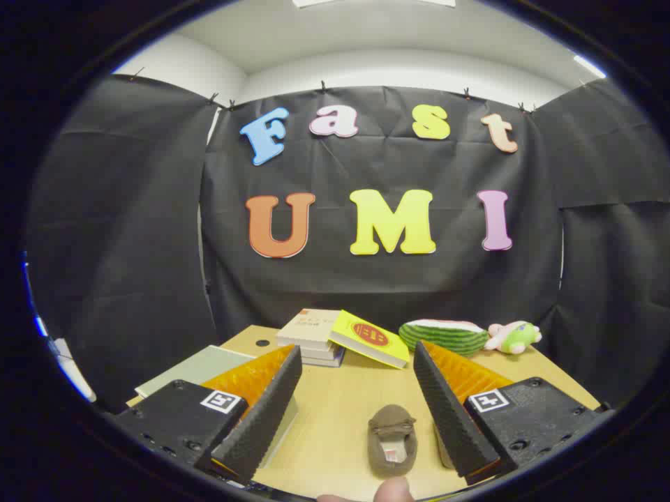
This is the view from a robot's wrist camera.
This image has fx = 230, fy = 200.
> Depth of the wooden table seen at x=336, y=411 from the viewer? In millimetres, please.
393 millimetres or so.
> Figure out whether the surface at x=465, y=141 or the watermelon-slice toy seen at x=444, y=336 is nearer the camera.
The watermelon-slice toy seen at x=444, y=336, it seems.
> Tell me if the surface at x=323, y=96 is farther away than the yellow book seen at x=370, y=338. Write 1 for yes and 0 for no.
1
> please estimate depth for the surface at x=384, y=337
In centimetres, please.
About 65.5 centimetres.
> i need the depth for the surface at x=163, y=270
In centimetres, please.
I'd estimate 86.4 centimetres.
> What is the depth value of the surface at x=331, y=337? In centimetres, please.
Around 58.6 centimetres.
